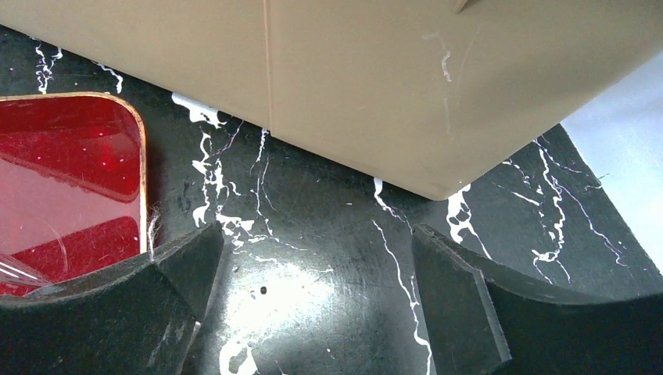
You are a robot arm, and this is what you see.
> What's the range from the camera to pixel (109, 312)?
Its depth is about 73 mm.
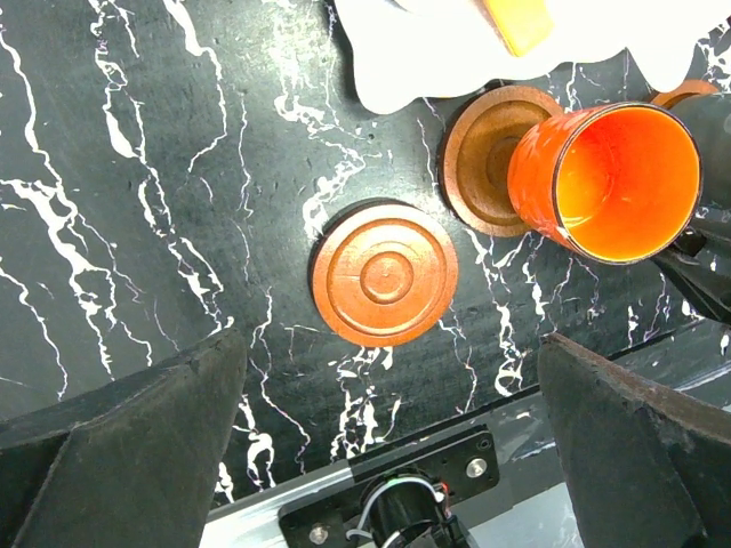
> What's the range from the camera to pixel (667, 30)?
Its depth is about 214 mm.
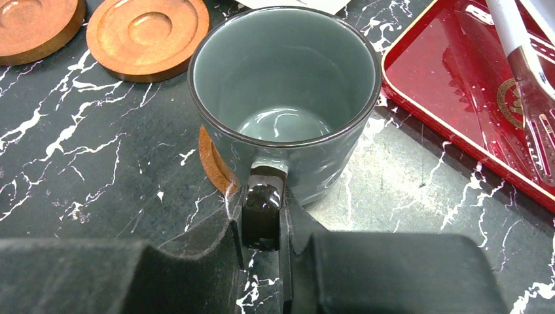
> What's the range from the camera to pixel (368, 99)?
Its depth is about 125 mm.
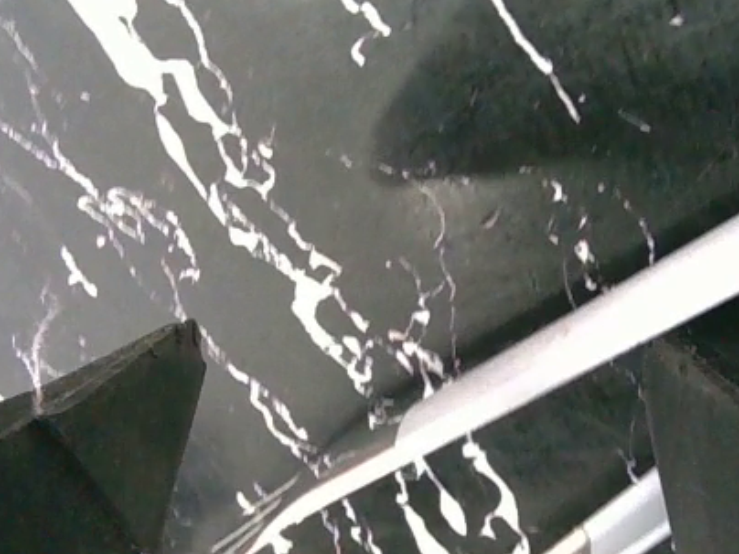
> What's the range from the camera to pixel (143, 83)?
Its depth is about 185 mm.
